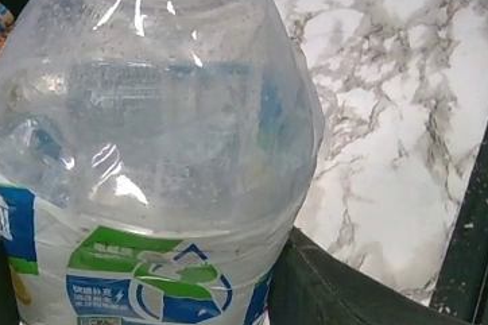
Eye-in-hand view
Q1. the bottle located at (147, 113) less than 100 mm from the end effector fingertips
Return a boolean.
A1. true

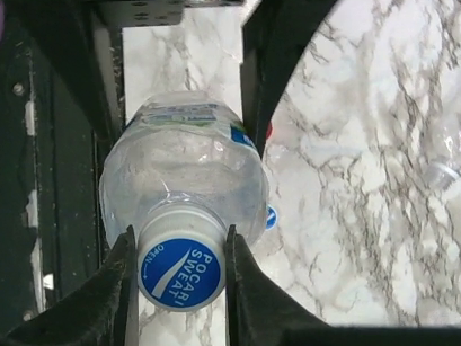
Q2. the blue label located at (169, 283) less than 70 mm from the end effector fingertips
Return a boolean.
A2. true

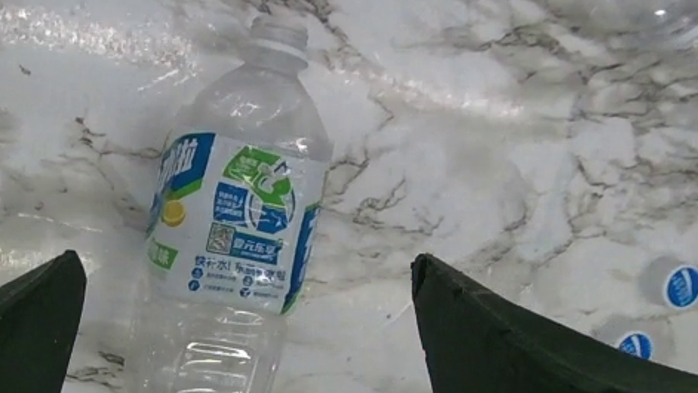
Q3. the bottle located at (246, 157) less than 70 mm from the end effector fingertips
Return a boolean.
A3. false

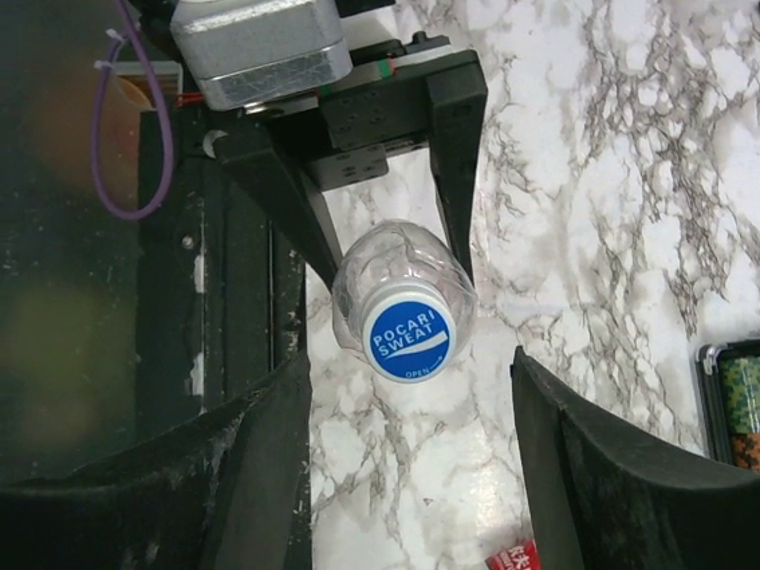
Q4. the red label less than 200 mm from the end effector fingertips
Return a boolean.
A4. false

